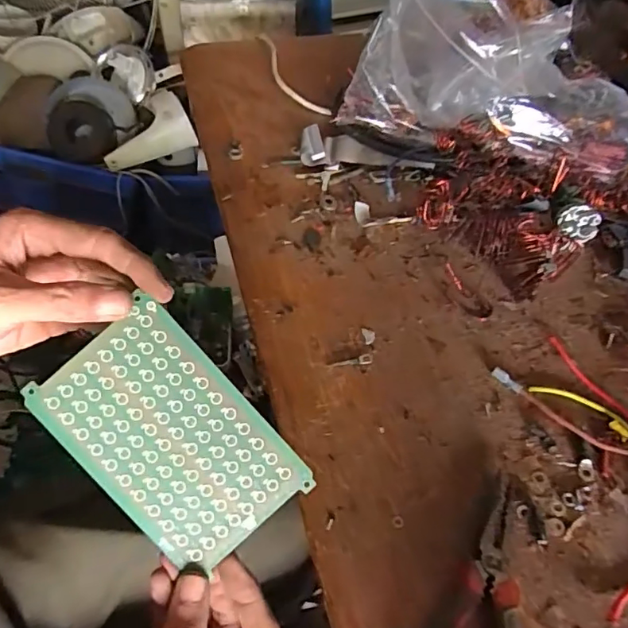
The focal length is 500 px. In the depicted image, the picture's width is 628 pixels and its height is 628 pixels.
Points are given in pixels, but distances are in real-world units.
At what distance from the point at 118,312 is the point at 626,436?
0.35 m

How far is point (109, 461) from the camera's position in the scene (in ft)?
0.82

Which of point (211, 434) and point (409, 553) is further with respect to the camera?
point (409, 553)

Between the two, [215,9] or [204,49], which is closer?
[204,49]

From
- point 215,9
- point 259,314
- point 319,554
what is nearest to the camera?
point 319,554

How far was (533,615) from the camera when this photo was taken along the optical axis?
29.2cm

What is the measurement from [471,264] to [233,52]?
49.5cm

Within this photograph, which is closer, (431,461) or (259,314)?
(431,461)

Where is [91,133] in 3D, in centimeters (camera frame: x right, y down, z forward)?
(-49.7, -40.3, 107.6)

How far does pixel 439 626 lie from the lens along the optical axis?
0.918 ft

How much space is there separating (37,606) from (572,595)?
37.5 centimetres

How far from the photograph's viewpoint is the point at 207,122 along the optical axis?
1.948 feet

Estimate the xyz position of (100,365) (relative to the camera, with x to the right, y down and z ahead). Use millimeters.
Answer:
(-108, 26, 248)

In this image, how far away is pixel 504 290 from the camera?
44.6 centimetres

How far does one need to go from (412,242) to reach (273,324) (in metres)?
0.16

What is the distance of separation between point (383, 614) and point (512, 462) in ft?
0.43

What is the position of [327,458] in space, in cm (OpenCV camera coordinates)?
(0.9, 9.7, 34.3)

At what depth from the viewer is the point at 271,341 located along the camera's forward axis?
0.40 meters

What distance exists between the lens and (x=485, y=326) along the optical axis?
42.0cm

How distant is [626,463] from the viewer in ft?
1.15

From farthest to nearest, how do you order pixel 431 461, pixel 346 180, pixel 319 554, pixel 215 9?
pixel 215 9 > pixel 346 180 > pixel 431 461 > pixel 319 554

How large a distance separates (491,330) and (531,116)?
0.22 meters

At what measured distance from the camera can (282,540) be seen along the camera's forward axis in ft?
1.46
